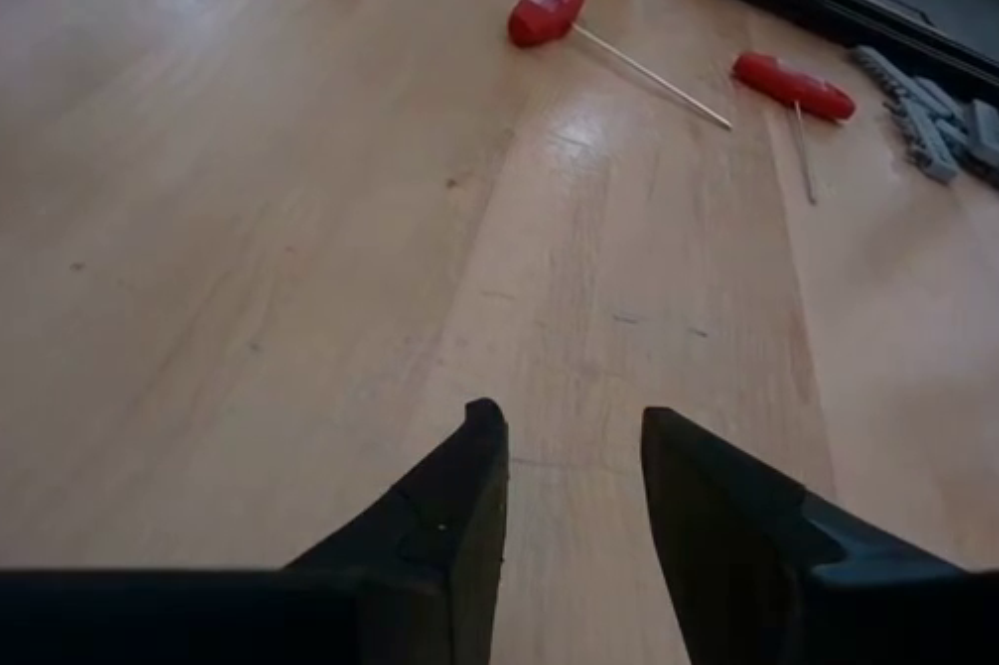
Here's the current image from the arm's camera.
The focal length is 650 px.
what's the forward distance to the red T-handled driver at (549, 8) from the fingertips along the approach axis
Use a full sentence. The axial distance from the jaws to the red T-handled driver at (549, 8) is 25.7 cm.
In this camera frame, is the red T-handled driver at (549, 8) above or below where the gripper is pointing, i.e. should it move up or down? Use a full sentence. As shown by the wrist cam, the gripper reaches the red T-handled driver at (549, 8) in aim by moving up.
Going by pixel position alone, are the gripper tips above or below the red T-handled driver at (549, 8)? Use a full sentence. In the frame, the gripper tips are below the red T-handled driver at (549, 8).
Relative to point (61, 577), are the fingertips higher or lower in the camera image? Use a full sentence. The fingertips are higher in the camera image.
